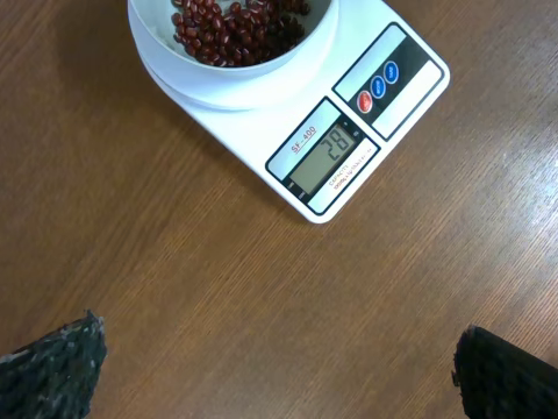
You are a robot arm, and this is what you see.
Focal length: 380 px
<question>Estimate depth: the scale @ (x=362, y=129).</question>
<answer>about 27.3 centimetres</answer>
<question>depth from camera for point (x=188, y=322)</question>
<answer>about 28.9 centimetres</answer>
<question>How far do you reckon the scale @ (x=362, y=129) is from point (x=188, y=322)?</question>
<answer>about 19.4 centimetres</answer>
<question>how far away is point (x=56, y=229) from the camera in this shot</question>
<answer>about 29.3 centimetres</answer>
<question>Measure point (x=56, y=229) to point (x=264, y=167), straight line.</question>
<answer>about 16.9 centimetres</answer>
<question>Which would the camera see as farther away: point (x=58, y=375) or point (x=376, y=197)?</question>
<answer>point (x=376, y=197)</answer>
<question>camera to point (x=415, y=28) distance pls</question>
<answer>about 29.1 centimetres</answer>
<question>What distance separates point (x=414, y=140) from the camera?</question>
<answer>about 29.0 centimetres</answer>
